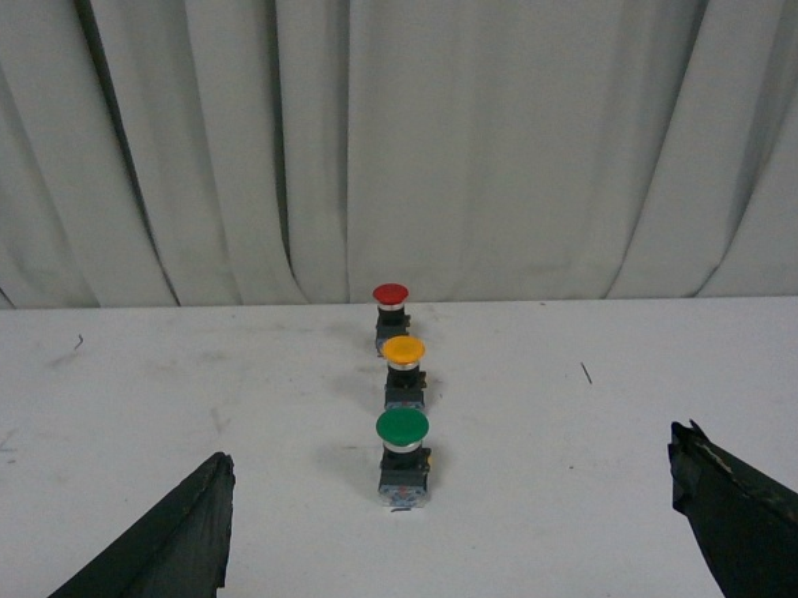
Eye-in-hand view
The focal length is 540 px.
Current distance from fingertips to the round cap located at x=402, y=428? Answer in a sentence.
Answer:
That's about 11.6 inches.
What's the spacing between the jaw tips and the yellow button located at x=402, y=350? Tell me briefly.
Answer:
Approximately 14.9 inches.
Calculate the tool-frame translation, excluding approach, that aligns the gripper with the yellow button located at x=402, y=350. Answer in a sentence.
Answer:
You'd move 0.1 inches to the right and 7.2 inches down.
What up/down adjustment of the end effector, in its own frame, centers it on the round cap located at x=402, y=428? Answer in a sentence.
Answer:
The TCP, moving up or down in gripper coordinates to center on the round cap located at x=402, y=428, needs to go 7.3 inches down.
